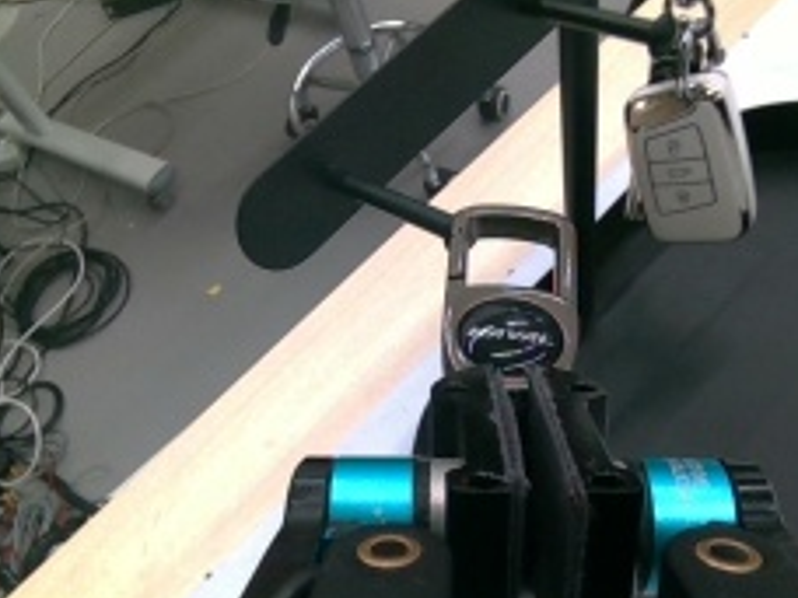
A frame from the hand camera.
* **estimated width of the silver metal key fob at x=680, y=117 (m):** 0.04
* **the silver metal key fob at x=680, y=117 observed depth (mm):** 243
